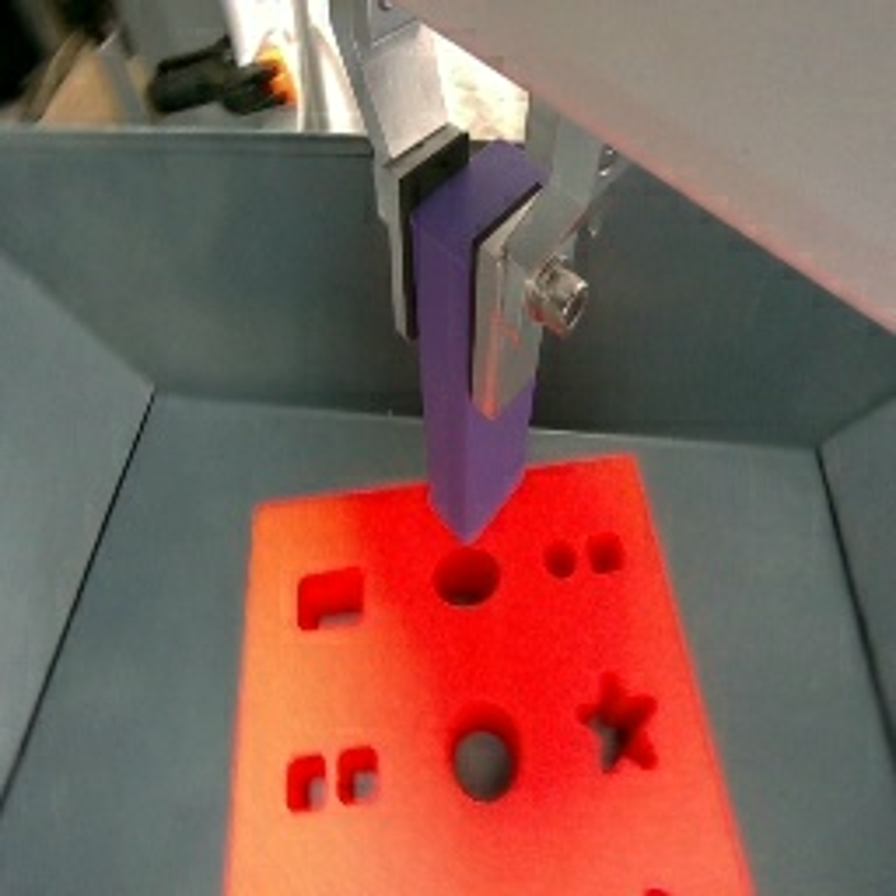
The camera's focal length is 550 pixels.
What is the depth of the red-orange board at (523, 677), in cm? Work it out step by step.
Actual size ≈ 23.0 cm
Edge pixels: (243, 677), (694, 677)
Size in the image = 694 - 243 = 451 px
Distance from the camera = focal length × actual size / size in the image = 550 × 23.0 / 451 = 28.0 cm
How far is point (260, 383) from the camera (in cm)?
40.7
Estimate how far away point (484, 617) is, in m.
0.29
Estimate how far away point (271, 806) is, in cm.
25.5
